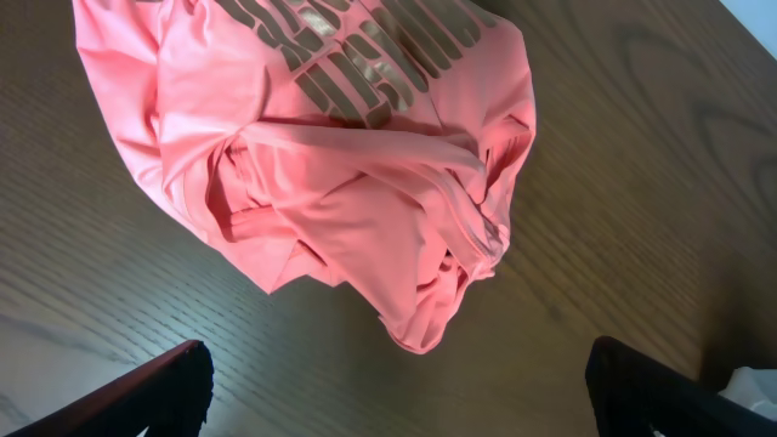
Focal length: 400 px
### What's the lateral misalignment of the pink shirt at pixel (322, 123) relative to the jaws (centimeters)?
4.4 left

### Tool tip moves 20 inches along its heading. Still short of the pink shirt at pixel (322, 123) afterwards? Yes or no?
no

